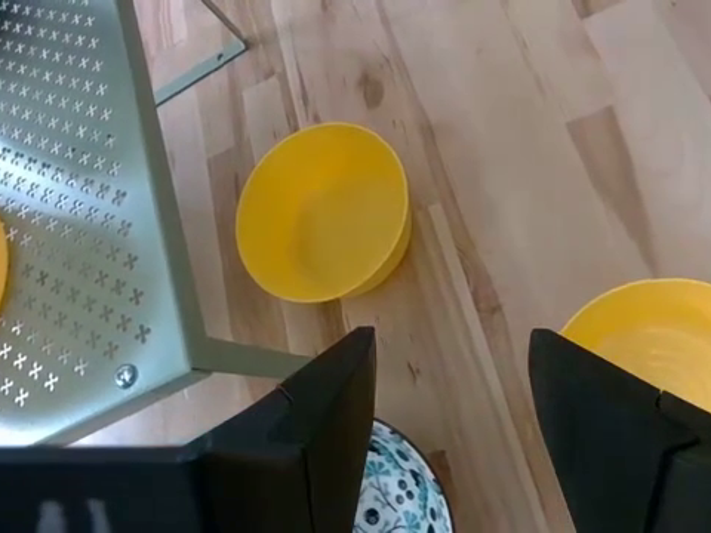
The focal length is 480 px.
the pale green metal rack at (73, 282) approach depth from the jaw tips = 8.8 cm
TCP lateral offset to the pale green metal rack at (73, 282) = left 15.5 cm
